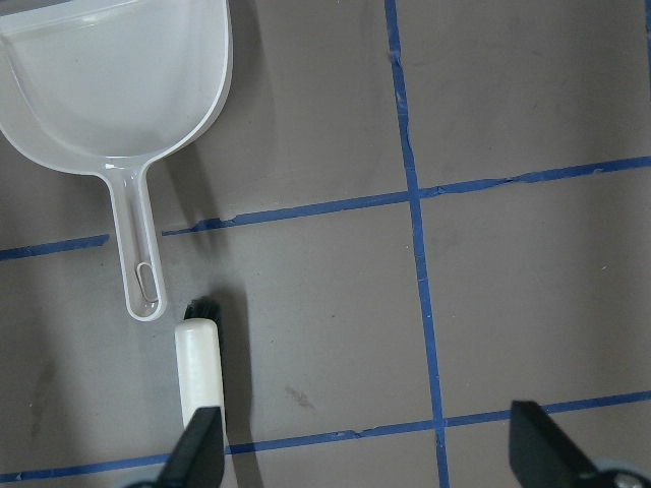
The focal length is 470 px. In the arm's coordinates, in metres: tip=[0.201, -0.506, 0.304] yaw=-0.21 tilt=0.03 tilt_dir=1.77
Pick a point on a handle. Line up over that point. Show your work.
Handle: at (145, 295)
Where the gripper would land: (344, 275)
Error right in the image ≈ -0.167 m
Error up in the image ≈ -0.001 m
Image right, in the arm's axes = (cos(yaw), sin(yaw)) = (cos(-0.21), sin(-0.21)) = (0.978, -0.208)
Image up, in the arm's axes = (-sin(yaw), cos(yaw)) = (0.208, 0.978)
Move = error right × image right + error up × image up = -0.167 × (0.978, -0.208) + (-0.001) × (0.208, 0.978) = (-0.164, 0.034) m
New position = tip + move = (0.201, -0.506) + (-0.164, 0.034) = (0.037, -0.472) m
Length of the move = √((-0.164)² + 0.034²) = 0.167 m
Lined up before moving (within 0.02 m)? 0.167 ≥ 0.02, so no
